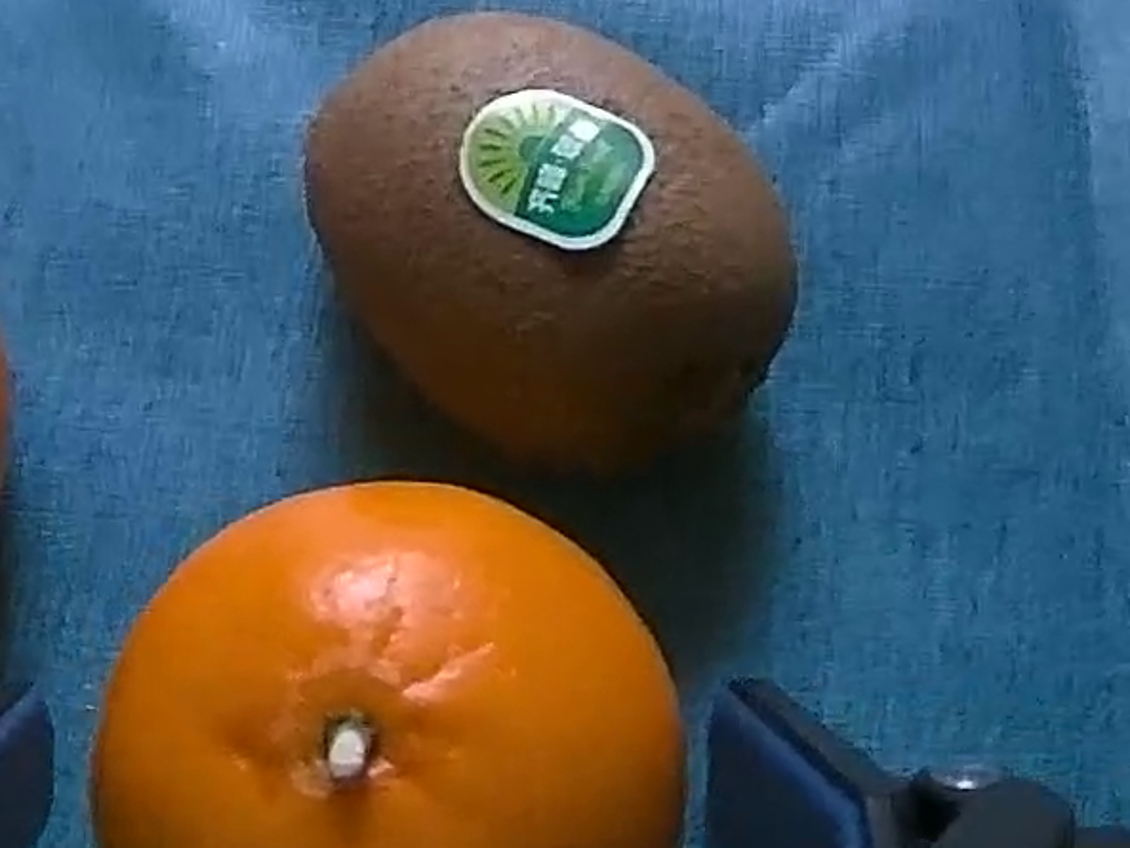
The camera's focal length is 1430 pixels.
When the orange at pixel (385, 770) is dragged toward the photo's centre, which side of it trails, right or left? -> left
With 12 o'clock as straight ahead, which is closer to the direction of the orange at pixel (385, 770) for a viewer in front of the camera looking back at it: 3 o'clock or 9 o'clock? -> 3 o'clock
